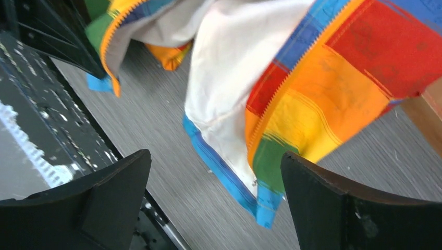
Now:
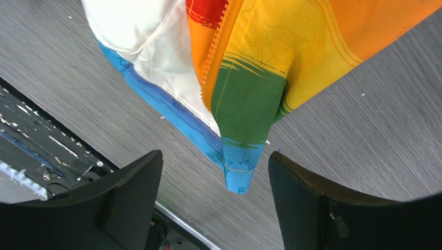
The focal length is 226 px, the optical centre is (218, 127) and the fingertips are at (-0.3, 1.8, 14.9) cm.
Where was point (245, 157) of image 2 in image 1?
[271, 198]
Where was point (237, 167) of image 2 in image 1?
[266, 205]
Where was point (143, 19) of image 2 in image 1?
[221, 107]
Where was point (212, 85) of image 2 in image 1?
[256, 147]
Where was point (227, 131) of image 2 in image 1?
[262, 177]
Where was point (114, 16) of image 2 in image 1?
[204, 104]
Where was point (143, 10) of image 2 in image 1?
[222, 103]
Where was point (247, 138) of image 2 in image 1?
[274, 185]
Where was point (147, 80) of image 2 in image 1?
[208, 143]
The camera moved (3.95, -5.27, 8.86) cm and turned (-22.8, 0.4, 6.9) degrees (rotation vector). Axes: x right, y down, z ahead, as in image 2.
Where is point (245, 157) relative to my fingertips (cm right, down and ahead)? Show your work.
Match in image 1: (271, 198)
Lens distortion: small
Without the rotation = (271, 198) rotated by (22.8, -0.4, -6.9) degrees = (270, 99)
Parallax in y = 99 − 157 = -58 px
Pixels from centre = 99 − 127 = -28 px
Depth = (focal length × move down − pixels from centre × move ahead) ÷ parallax = (226 × (-5.27) − (-28) × 8.86) ÷ (-58) = (-1191.02 − (-248.08)) ÷ (-58) = -942.94 ÷ (-58) = 16.3 cm
Right of the camera = (x − centre x) × depth ÷ focal length = (245 − 218) × 16.3 ÷ 226 = 1.9 cm
Down from the camera = (y − centre y) × depth ÷ focal length = (157 − 127) × 16.3 ÷ 226 = 2.2 cm
From the fingertips = (right, down, depth) − fingertips = (1.9, 2.2, 16.3) − (-0.3, 1.8, 14.9) = (2.2, 0.4, 1.4) cm
If I closed now, would that point be between the fingertips? maybe
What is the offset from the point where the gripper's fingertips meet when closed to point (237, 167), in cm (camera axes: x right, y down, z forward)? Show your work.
Match in image 1: (266, 205)
Lens distortion: small
Without the rotation = (266, 205) rotated by (22.8, -0.4, -6.9) degrees = (265, 106)
Parallax in y = 106 − 167 = -61 px
Pixels from centre = 106 − 127 = -21 px
Depth = (focal length × move down − pixels from centre × move ahead) ÷ parallax = (226 × (-5.27) − (-21) × 8.86) ÷ (-61) = (-1191.02 − (-186.06)) ÷ (-61) = -1004.96 ÷ (-61) = 16.5 cm
Right of the camera = (x − centre x) × depth ÷ focal length = (237 − 218) × 16.5 ÷ 226 = 1.4 cm
Down from the camera = (y − centre y) × depth ÷ focal length = (167 − 127) × 16.5 ÷ 226 = 2.9 cm
From the fingertips = (right, down, depth) − fingertips = (1.4, 2.9, 16.5) − (-0.3, 1.8, 14.9) = (1.7, 1.1, 1.6) cm
If I closed now, would that point be between the fingertips? no
